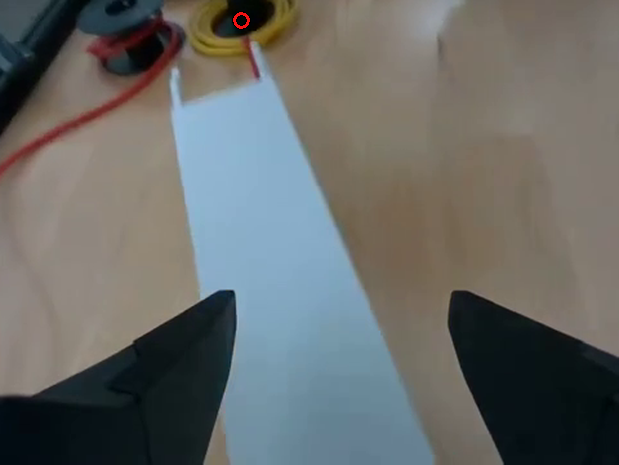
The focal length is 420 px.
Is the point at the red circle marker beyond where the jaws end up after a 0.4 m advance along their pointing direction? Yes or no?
No.

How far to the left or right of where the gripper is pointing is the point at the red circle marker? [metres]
0.061 m to the left.

